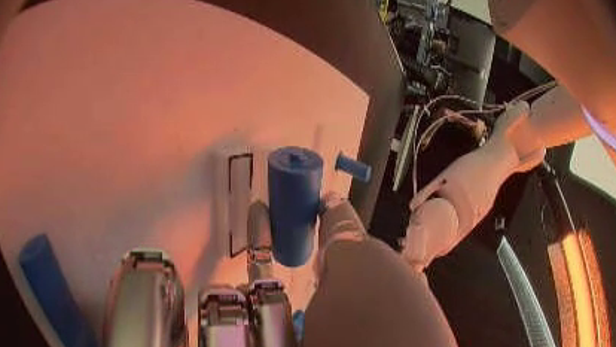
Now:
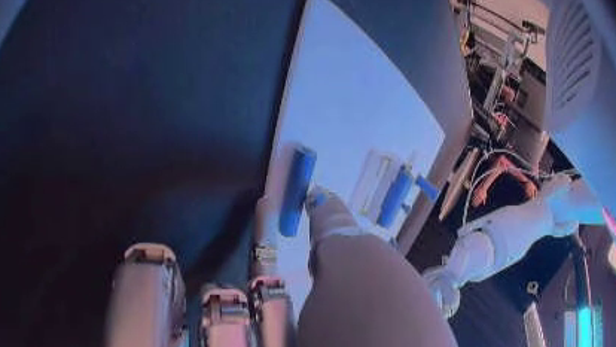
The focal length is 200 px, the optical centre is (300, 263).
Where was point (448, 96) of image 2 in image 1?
[359, 43]
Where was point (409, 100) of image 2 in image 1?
[276, 52]
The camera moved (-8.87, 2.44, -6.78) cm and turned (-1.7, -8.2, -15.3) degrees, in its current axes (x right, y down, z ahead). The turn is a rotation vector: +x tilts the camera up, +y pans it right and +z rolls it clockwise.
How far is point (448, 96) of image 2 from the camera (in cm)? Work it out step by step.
Match in image 1: (359, 43)
Lens distortion: too large to triangulate
Depth ~ 23.6 cm
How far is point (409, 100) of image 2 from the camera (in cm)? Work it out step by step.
Match in image 1: (276, 52)
Lens distortion: too large to triangulate
Depth ~ 17.1 cm
